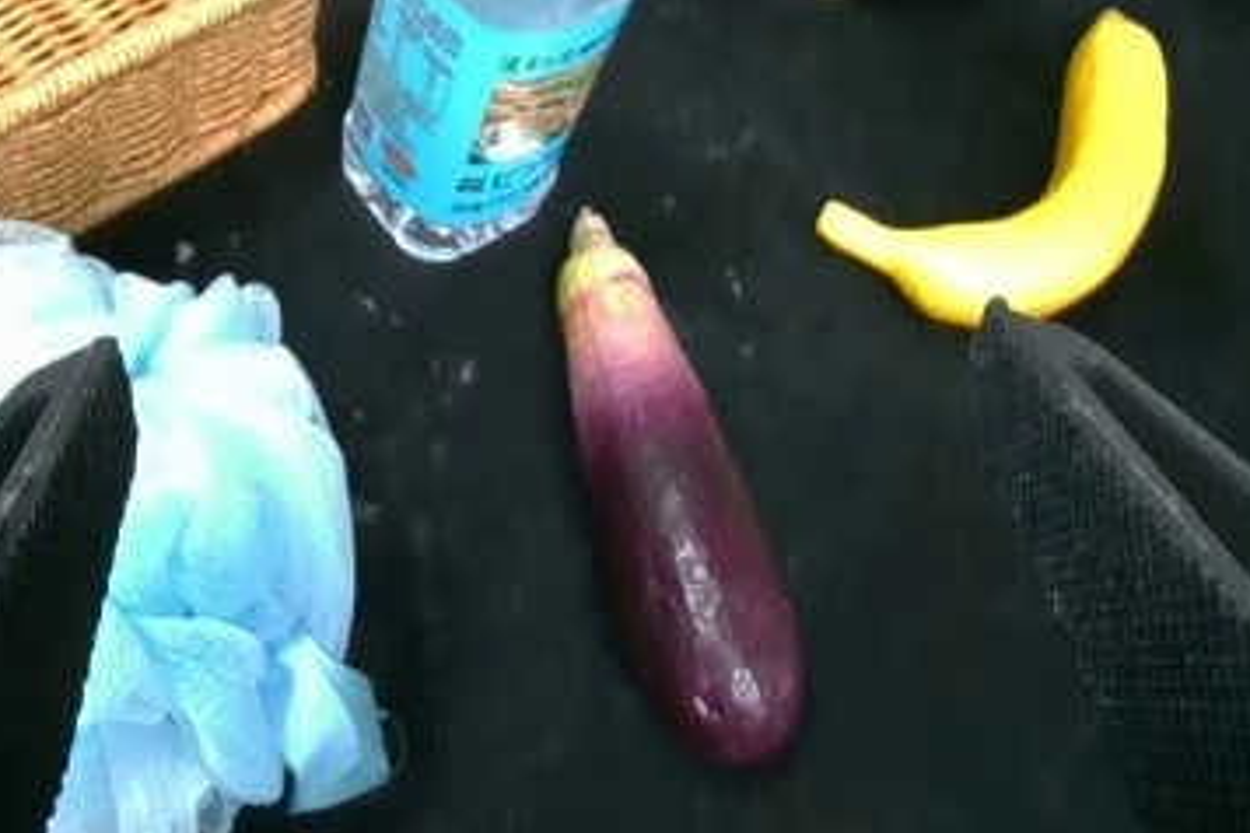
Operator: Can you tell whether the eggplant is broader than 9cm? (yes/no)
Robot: No
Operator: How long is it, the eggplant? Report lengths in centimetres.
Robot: 16.6
